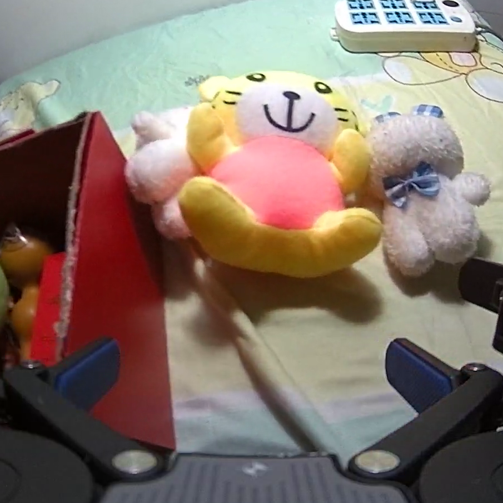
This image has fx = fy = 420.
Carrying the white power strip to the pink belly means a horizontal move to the left in the frame.
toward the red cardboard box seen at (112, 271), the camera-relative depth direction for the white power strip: closer
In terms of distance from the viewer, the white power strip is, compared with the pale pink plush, farther.
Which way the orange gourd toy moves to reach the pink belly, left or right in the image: right.
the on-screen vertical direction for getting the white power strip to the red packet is down
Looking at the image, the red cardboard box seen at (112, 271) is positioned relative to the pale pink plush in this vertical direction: down.
